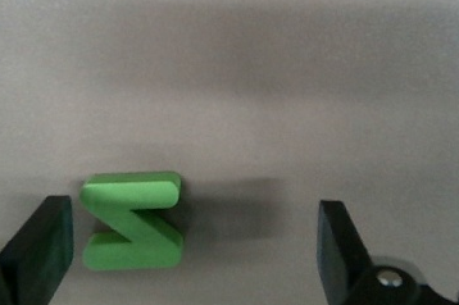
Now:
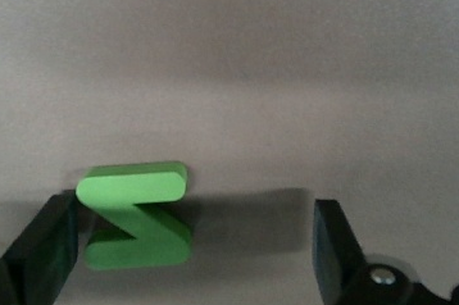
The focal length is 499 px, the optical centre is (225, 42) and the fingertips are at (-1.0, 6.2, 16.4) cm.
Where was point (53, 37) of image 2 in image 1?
[62, 54]
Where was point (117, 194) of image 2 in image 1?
[115, 200]
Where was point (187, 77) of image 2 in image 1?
[184, 94]
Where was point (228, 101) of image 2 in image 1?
[221, 118]
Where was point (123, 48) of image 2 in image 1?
[126, 65]
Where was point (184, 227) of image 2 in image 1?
[176, 233]
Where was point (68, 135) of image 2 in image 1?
[72, 144]
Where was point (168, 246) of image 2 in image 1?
[161, 250]
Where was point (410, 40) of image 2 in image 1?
[391, 65]
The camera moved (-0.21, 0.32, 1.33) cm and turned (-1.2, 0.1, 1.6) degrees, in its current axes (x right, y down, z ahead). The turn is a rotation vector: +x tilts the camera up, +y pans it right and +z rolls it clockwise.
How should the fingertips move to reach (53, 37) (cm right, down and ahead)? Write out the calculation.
In image 1: (62, 54)
Lens distortion: small
Corrected for the turn = (62, 54) rotated by (1.2, -0.1, -1.6) degrees = (61, 48)
Parallax in y = 48 - 37 = 11 px
Pixels from centre = 48 - 42 = 6 px
Depth = (focal length * move down - pixels from centre * move ahead) / parallax = (499 * 0.32 - 6 * 1.33) / 11 = (159.68 - 7.98) / 11 = 151.7 / 11 = 13.8 cm
Right of the camera = (x - centre x) * depth / focal length = (53 - 225) * 13.8 / 499 = -4.8 cm
Down from the camera = (y - centre y) * depth / focal length = (37 - 42) * 13.8 / 499 = -0.1 cm
From the fingertips = (right, down, depth) - fingertips = (-4.8, -0.1, 13.8) - (-1.0, 6.2, 16.4) = (-3.8, -6.3, -2.6) cm
Would closing now pinch that exact spot? no
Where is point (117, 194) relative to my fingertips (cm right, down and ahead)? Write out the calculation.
In image 1: (115, 200)
Lens distortion: small
Corrected for the turn = (115, 200) rotated by (1.2, -0.1, -1.6) degrees = (119, 192)
Parallax in x = 119 - 117 = 2 px, too small to triangulate
Estimated depth: about 14.5 cm
Right of the camera = (x - centre x) * depth / focal length = (117 - 225) * 14.5 / 499 = -3.1 cm
Down from the camera = (y - centre y) * depth / focal length = (194 - 42) * 14.5 / 499 = 4.4 cm
From the fingertips = (right, down, depth) - fingertips = (-3.1, 4.4, 14.5) - (-1.0, 6.2, 16.4) = (-2.1, -1.8, -1.9) cm
Would closing now pinch that exact spot? no
